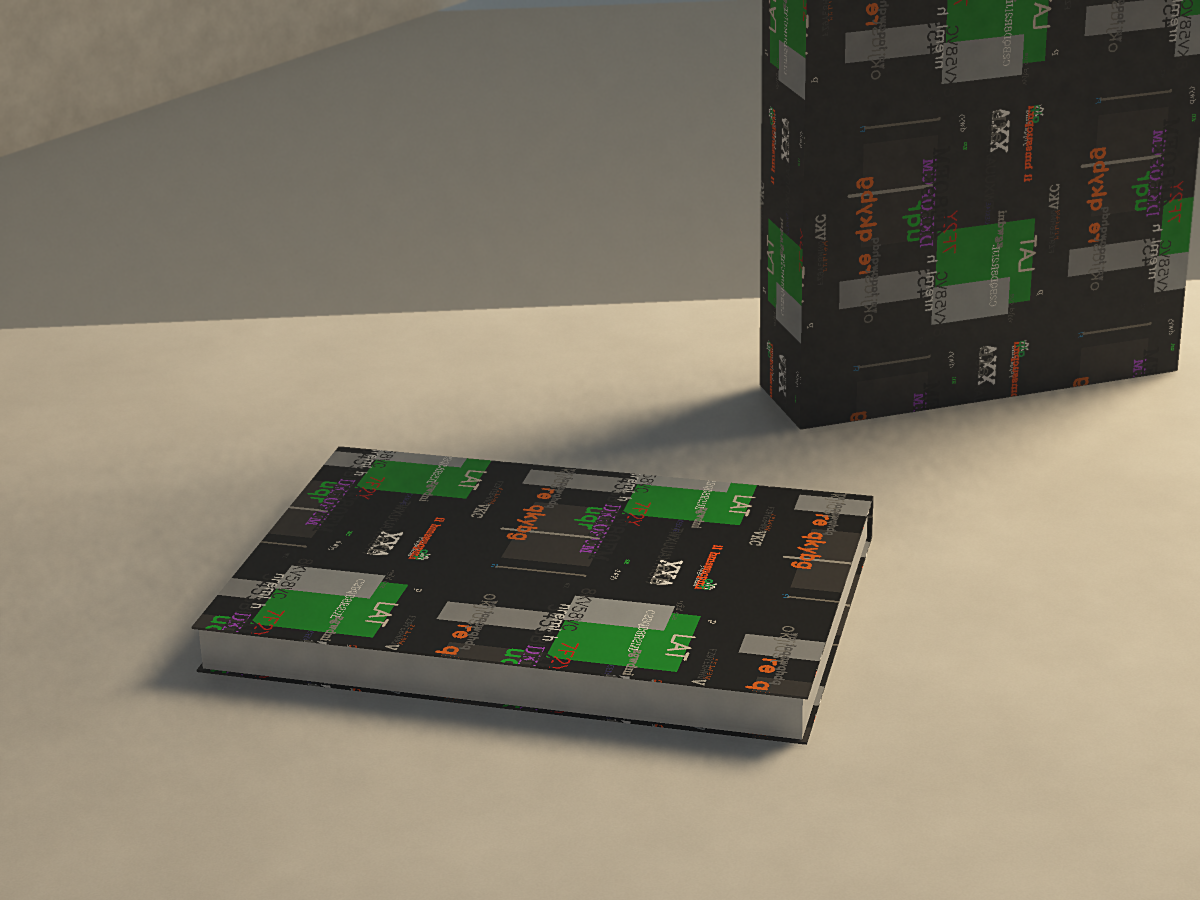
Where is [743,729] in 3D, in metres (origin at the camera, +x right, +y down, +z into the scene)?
(0.052, 0.101, 0.826)

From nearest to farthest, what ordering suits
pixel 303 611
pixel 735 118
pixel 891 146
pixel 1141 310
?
pixel 303 611
pixel 891 146
pixel 1141 310
pixel 735 118

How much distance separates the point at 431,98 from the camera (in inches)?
184.35

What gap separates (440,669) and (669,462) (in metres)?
0.216

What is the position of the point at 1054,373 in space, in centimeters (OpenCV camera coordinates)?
(21.5, -3.6, 108.4)

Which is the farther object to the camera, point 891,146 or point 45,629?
point 891,146

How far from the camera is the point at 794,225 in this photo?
1.022m

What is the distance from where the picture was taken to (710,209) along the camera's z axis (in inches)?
159.36

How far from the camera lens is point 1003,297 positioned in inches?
41.65

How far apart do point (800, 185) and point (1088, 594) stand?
8.84 inches

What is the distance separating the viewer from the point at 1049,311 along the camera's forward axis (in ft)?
3.505

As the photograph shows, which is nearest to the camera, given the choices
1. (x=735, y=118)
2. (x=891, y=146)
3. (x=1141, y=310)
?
(x=891, y=146)

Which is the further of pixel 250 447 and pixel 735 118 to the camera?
pixel 735 118

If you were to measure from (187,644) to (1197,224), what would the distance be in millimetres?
3285

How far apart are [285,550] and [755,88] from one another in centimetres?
387.8

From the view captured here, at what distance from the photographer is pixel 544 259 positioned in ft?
12.620

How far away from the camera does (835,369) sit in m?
1.047

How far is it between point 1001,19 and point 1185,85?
0.102 metres

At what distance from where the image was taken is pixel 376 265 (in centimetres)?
384.0

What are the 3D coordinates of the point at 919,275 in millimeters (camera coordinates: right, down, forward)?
(145, -79, 1040)

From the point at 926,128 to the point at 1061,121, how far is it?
2.60 inches

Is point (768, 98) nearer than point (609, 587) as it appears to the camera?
No

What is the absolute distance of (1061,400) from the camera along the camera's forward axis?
1078mm
